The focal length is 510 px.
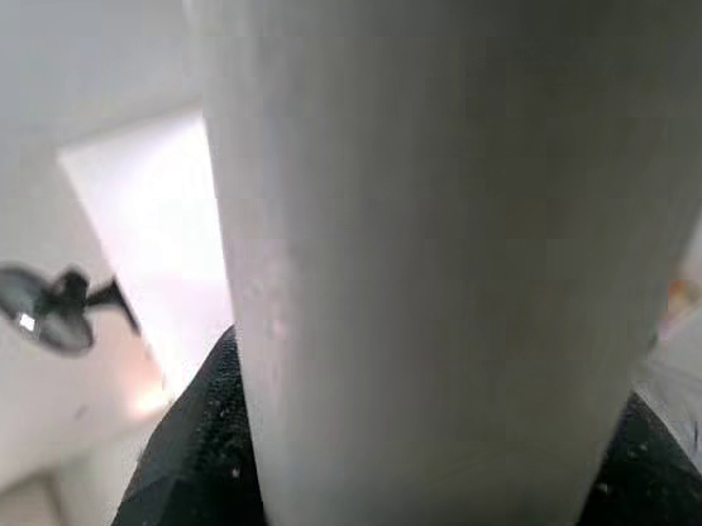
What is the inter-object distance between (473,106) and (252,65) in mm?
21

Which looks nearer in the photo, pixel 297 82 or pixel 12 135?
pixel 297 82

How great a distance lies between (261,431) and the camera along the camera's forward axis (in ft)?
0.19

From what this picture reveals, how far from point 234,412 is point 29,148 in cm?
99.2

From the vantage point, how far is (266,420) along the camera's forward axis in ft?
0.19

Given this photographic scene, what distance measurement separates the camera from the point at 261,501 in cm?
6.2

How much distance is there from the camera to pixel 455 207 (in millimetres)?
48

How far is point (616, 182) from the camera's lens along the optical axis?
0.159 feet

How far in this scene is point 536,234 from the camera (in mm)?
49

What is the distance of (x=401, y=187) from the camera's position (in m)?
0.05

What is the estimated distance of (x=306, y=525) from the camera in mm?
58

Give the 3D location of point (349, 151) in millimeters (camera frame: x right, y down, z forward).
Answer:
(0, -10, 48)

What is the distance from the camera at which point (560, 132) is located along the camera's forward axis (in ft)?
0.15

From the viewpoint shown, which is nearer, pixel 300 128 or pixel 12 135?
pixel 300 128

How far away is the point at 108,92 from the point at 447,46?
37.39 inches

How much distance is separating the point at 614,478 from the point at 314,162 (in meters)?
0.05

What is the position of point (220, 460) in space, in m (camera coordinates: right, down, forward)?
(-0.015, 0.023, 0.060)

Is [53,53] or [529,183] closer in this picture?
[529,183]

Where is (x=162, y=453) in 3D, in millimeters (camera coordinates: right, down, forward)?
(-22, 23, 62)
